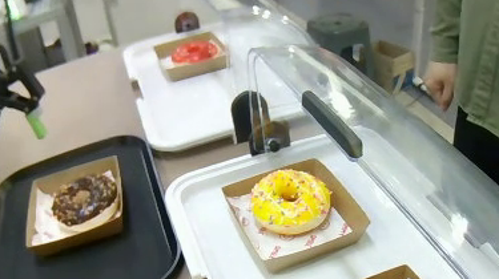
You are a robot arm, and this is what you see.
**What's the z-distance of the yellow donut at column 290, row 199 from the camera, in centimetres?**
I'd say 56.9 cm.

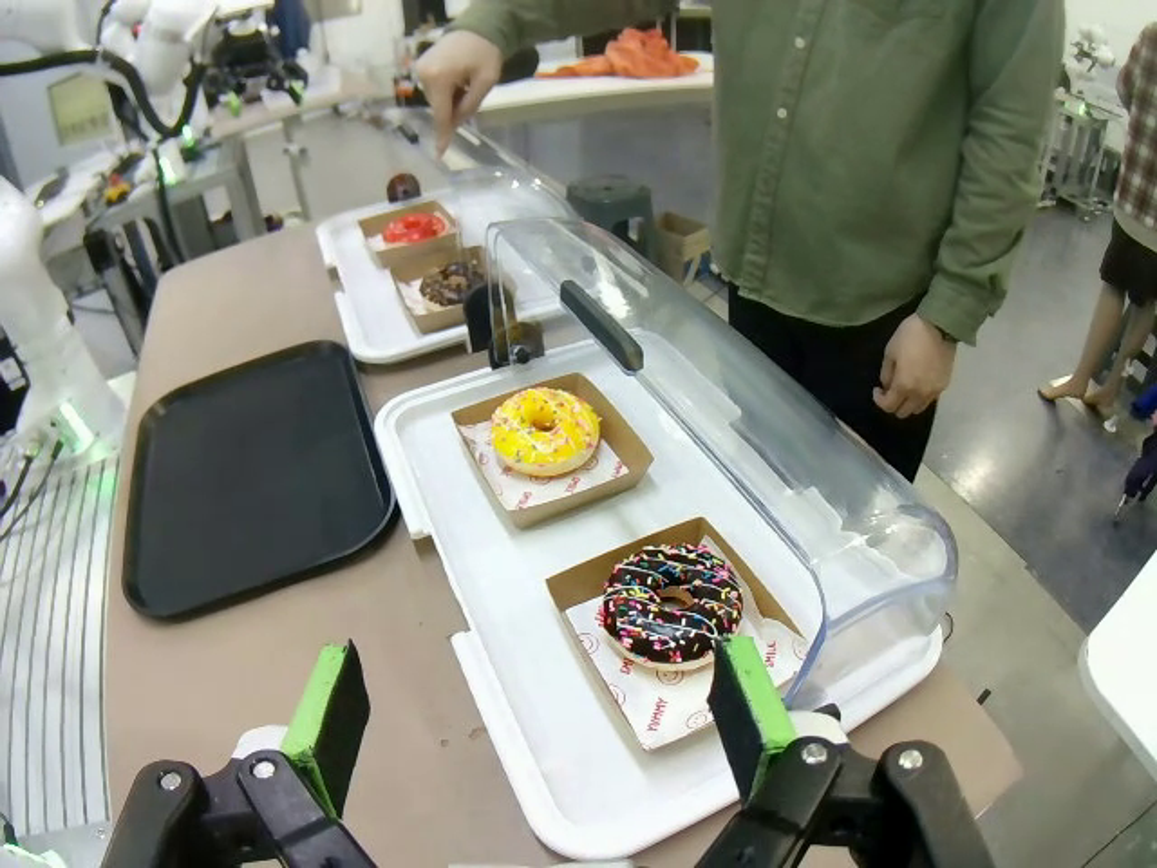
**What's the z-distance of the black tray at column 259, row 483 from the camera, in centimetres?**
I'd say 56.8 cm.

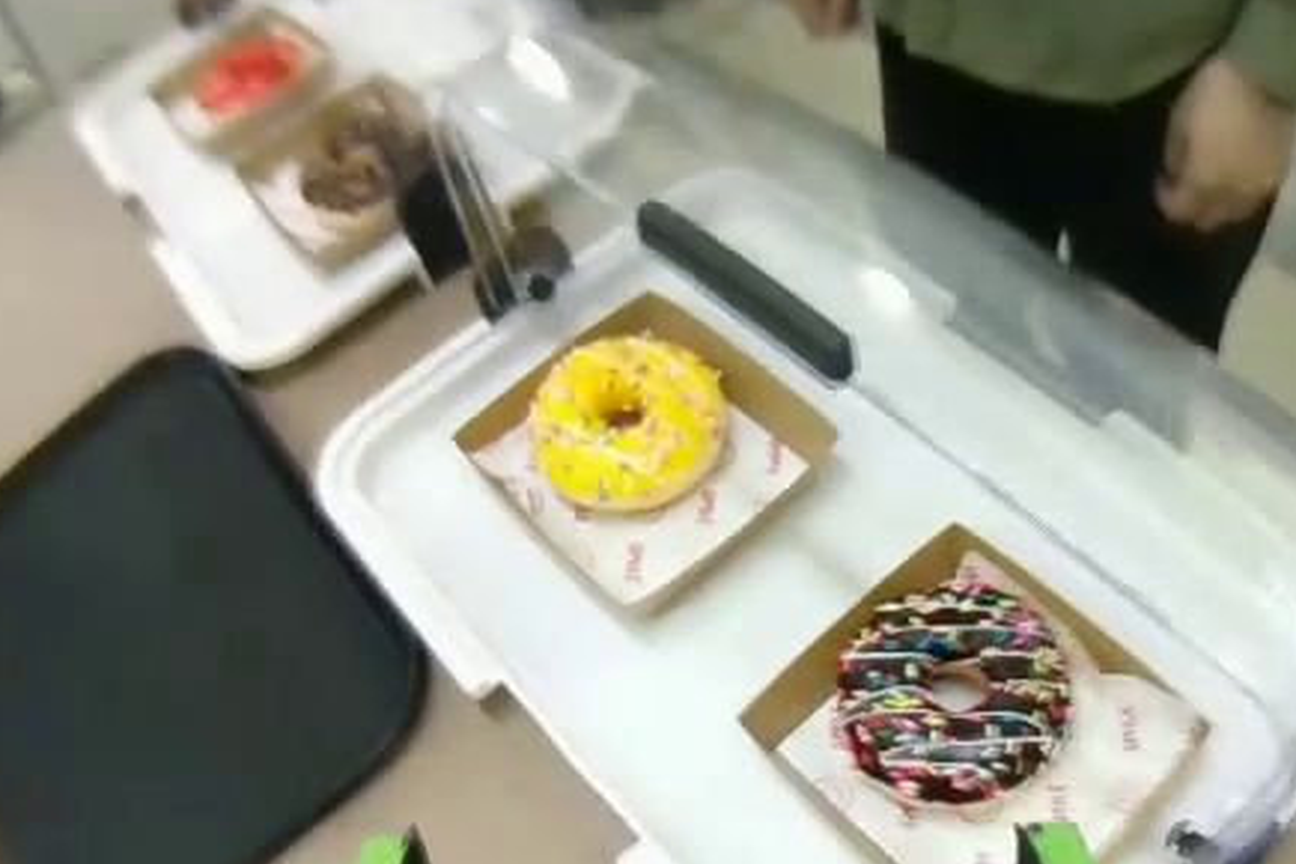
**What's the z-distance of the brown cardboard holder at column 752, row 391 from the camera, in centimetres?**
I'd say 51.8 cm.

